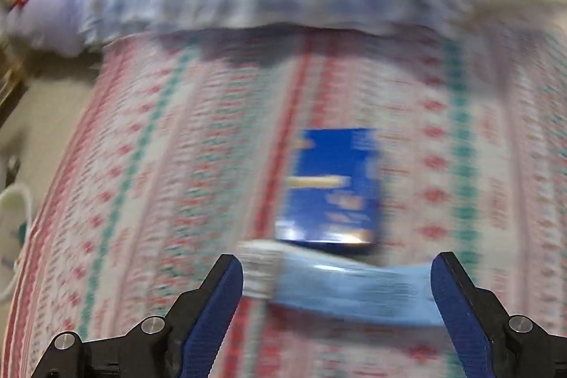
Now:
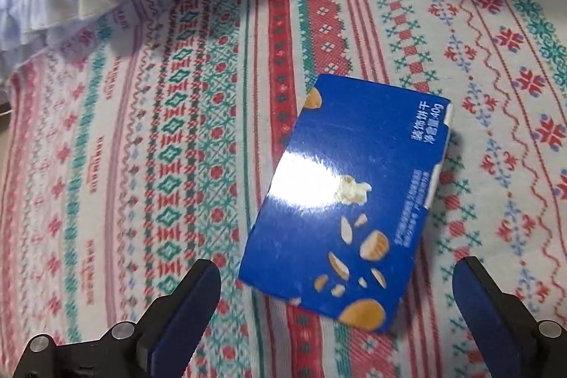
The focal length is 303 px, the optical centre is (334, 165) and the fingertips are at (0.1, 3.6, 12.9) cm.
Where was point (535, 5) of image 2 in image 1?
[466, 87]
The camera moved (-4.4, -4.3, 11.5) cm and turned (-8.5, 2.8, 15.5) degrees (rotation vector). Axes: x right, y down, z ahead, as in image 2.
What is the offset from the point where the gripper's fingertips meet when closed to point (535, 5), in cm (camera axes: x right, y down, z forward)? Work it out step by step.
In image 1: (466, 87)
Lens distortion: too large to triangulate
Depth: about 14.3 cm
Right of the camera: about 13.0 cm
Down from the camera: about -10.3 cm
From the fingertips = (right, down, depth) - fingertips = (13.0, -10.3, 14.3) - (0.1, 3.6, 12.9) = (12.9, -13.9, 1.4) cm
Between the fingers? no
